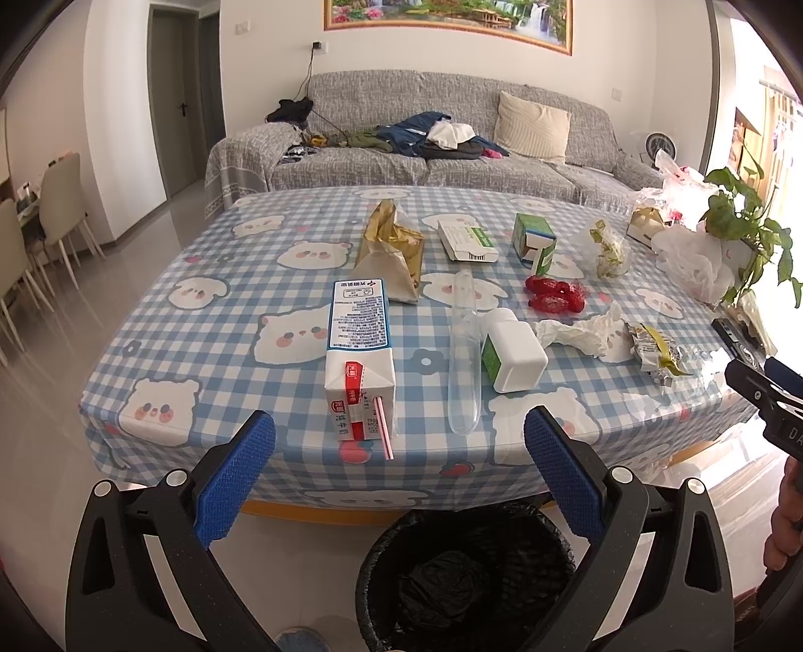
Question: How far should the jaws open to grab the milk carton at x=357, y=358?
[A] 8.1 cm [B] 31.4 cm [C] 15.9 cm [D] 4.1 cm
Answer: D

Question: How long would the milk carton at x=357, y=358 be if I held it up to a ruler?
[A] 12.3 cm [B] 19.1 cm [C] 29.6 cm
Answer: A

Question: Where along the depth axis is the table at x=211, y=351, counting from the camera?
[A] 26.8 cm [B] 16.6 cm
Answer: A

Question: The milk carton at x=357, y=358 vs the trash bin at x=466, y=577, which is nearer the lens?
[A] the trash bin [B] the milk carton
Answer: B

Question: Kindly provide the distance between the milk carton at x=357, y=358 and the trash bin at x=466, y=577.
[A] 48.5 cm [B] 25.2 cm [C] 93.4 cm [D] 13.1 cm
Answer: A

